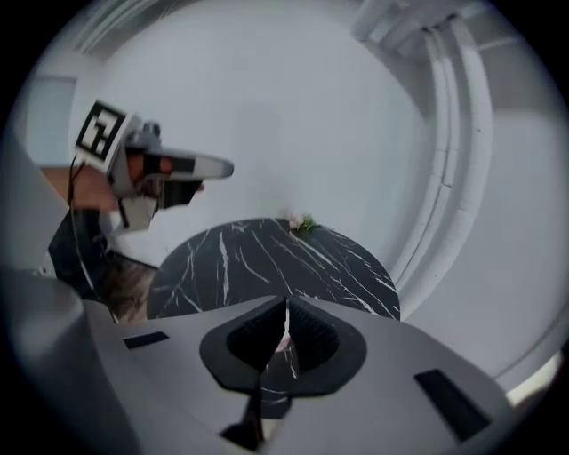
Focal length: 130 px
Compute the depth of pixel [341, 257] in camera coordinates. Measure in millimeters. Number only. 534
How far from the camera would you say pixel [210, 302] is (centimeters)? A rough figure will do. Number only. 28
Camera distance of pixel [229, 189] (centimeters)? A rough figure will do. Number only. 77
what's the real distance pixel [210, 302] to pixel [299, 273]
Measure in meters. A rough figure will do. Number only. 0.27
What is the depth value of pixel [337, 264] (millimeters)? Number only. 488
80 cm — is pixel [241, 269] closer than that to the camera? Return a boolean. true
